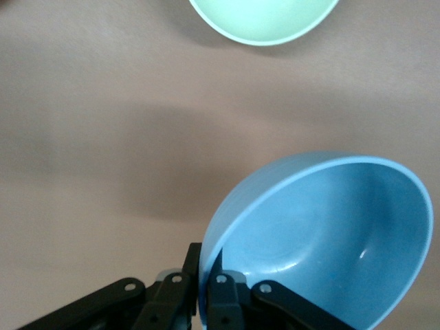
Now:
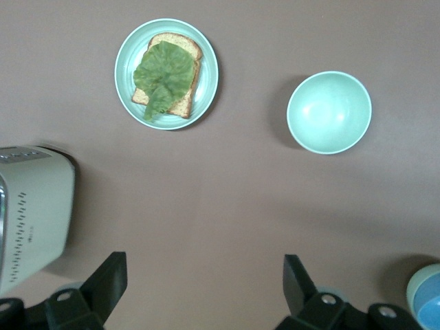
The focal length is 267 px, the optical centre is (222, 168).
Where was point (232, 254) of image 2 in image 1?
[130, 241]
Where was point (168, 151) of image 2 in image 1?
out of view
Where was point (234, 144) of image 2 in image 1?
[93, 46]
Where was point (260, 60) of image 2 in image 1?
out of view
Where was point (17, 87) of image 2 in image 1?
out of view
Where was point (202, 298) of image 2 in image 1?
hidden
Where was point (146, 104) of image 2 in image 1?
out of view
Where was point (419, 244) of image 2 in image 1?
hidden
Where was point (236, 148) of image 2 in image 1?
[99, 54]
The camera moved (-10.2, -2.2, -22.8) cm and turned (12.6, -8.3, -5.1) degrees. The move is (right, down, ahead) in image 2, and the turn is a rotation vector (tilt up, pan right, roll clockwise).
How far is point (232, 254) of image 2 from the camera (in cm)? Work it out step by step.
Match in image 1: (130, 241)
Lens distortion: small
Corrected for the turn = (130, 241) rotated by (-12.6, 8.3, 5.1) degrees = (157, 297)
Shift in x = 157 - 232 = -75 px
Pixels from centre = 157 - 222 = -65 px
Depth = (focal length × move right - pixels from centre × move ahead) / shift = (267 × (-10.2) - (-65) × (-22.8)) / (-75) = (-2723.4 - 1482) / (-75) = -4205.4 / (-75) = 56.1 cm
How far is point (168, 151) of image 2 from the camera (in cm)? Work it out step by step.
Match in image 1: out of view, so can't triangulate
Estimated depth ≈ 53.9 cm
